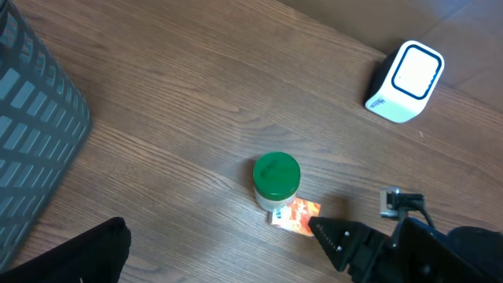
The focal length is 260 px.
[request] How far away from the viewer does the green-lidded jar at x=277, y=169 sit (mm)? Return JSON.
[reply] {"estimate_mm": 354}
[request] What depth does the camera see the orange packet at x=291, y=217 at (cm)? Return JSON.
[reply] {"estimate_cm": 40.3}
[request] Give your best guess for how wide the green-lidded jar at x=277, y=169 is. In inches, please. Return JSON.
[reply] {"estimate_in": 2.4}
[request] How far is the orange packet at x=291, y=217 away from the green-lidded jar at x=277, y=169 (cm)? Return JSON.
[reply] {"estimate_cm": 9.9}
